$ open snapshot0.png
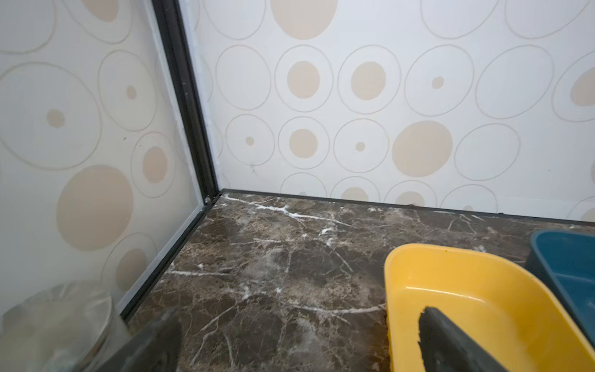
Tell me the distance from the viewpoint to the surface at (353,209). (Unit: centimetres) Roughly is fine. 47
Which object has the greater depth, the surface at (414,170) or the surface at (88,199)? surface at (414,170)
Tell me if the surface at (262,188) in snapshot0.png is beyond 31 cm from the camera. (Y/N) Y
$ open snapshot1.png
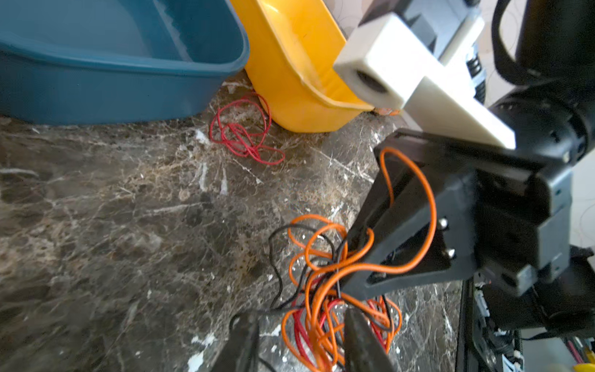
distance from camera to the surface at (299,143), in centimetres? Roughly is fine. 29
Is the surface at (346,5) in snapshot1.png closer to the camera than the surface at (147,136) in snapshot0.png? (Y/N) N
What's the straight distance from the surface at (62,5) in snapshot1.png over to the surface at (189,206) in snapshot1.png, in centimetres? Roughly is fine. 16
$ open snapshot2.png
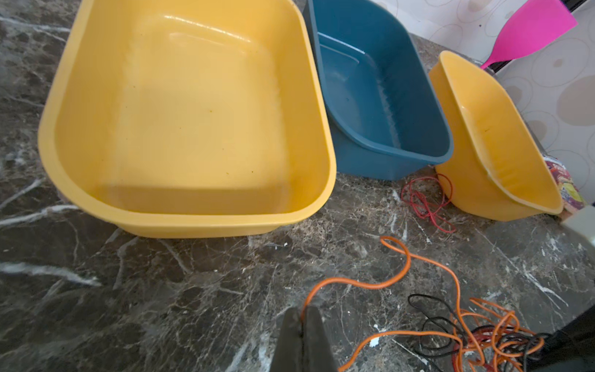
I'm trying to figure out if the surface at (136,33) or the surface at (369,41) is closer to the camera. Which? surface at (136,33)
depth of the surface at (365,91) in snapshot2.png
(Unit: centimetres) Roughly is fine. 35
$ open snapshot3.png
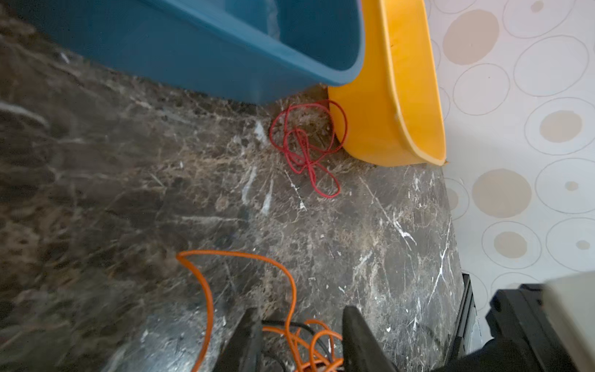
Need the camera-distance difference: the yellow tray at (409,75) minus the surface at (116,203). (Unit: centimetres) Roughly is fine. 21
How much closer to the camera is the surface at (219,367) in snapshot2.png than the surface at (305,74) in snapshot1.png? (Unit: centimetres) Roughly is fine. 20
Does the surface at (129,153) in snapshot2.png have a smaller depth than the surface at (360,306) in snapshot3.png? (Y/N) Y
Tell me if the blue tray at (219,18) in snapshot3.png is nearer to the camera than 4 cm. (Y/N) N
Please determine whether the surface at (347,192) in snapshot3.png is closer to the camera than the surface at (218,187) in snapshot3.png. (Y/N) N
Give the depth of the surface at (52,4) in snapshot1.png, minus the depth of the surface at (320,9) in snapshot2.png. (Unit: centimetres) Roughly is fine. -16
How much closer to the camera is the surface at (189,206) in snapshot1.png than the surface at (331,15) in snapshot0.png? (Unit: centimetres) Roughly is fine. 20
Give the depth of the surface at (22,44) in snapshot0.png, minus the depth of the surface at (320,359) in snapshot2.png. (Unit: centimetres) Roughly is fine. 17
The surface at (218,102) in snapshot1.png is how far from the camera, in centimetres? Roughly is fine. 24
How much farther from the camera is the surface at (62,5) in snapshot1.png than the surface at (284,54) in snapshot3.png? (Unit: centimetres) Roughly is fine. 9
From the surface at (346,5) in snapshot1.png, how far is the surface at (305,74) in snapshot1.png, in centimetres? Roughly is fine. 43
